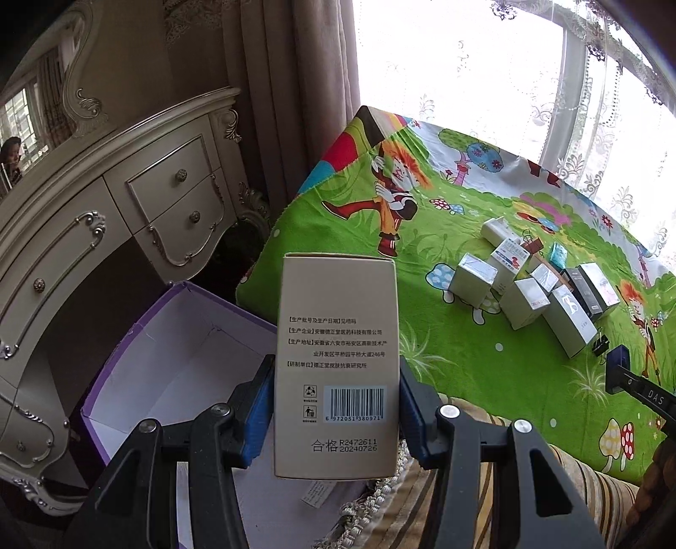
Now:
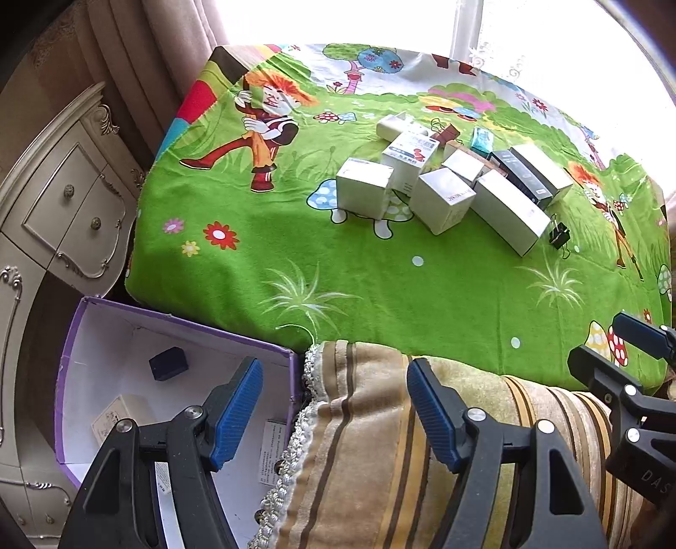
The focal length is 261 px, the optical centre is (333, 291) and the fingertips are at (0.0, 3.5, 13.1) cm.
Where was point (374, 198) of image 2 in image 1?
[481, 291]
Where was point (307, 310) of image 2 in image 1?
[416, 364]
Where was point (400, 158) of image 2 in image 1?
[502, 263]
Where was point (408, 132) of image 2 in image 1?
[509, 240]
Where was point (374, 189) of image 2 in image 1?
[484, 285]
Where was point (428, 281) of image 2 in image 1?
[503, 364]
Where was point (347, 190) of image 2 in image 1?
[463, 279]
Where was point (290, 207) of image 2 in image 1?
[412, 278]
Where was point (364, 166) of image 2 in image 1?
[478, 263]
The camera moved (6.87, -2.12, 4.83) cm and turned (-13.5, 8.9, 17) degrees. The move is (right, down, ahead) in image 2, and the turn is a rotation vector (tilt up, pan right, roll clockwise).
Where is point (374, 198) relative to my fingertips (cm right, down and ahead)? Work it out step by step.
In image 1: (481, 291)
Lens distortion: too large to triangulate
Depth ~ 21.0 cm
Right of the camera ~ 3.5 cm
Down from the camera ~ -8.0 cm
Offset = (right, down, depth) - fingertips = (3.5, -8.0, 21.0) - (0.0, 3.5, 13.1) = (3.5, -11.5, 7.9) cm
Between the fingers? no
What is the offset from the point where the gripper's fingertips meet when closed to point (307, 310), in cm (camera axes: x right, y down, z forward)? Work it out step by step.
In image 1: (416, 364)
Lens distortion: too large to triangulate
Depth ~ 19.8 cm
Right of the camera = (x - centre x) * depth / focal length = (307 - 333) * 19.8 / 261 = -2.0 cm
Down from the camera = (y - centre y) * depth / focal length = (310 - 291) * 19.8 / 261 = 1.4 cm
Offset = (right, down, depth) - fingertips = (-2.0, 1.4, 19.8) - (0.0, 3.5, 13.1) = (-2.0, -2.1, 6.7) cm
Between the fingers? no
